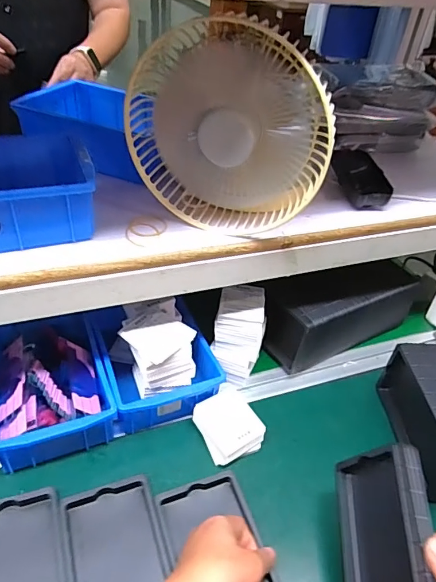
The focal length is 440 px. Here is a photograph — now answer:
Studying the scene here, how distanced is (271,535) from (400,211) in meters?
0.40

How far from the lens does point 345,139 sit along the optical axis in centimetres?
63.4

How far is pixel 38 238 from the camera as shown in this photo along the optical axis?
1.341ft

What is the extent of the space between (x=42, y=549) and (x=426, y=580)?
0.34 m

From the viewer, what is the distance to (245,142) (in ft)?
1.31

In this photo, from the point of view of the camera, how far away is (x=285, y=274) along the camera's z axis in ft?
1.64

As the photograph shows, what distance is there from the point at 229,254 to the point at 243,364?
183 millimetres

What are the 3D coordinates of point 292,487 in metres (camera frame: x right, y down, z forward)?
(0.087, 0.227, 0.506)

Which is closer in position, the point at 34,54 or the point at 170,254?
the point at 170,254

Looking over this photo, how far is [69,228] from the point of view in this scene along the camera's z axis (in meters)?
0.41

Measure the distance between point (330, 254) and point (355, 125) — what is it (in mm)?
235

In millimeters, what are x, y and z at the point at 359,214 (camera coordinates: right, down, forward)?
(166, -89, 513)

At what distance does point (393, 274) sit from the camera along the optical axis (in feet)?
2.19

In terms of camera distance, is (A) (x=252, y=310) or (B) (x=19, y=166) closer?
(B) (x=19, y=166)

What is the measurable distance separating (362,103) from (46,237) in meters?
0.45

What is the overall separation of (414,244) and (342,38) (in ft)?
1.49

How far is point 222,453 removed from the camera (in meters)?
0.49

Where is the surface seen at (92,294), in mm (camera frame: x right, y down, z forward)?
(-123, 3, 425)

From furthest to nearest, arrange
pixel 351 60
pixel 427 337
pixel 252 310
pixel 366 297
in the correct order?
pixel 351 60, pixel 427 337, pixel 366 297, pixel 252 310

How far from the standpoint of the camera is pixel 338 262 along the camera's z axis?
51.8cm

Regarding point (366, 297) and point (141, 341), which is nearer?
point (141, 341)

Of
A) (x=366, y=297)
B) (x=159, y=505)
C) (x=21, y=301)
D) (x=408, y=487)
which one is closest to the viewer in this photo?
(x=408, y=487)

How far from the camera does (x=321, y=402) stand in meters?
0.58
